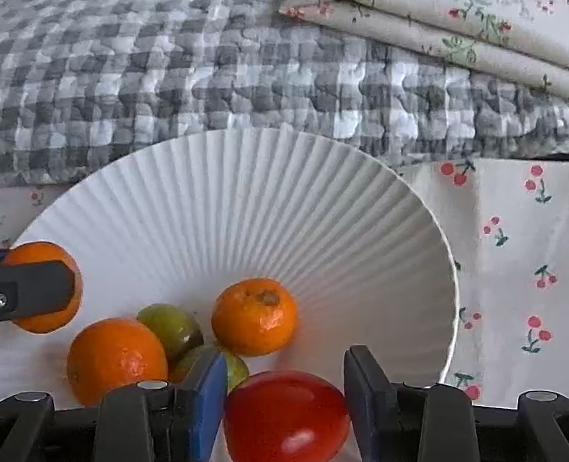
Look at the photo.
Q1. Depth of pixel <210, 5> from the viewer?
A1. About 37.1 cm.

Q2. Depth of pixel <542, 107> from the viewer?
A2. About 27.3 cm.

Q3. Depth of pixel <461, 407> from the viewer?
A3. About 8.6 cm.

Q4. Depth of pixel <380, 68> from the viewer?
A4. About 30.8 cm.

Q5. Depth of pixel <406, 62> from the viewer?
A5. About 30.6 cm.

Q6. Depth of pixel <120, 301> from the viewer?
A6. About 26.5 cm.

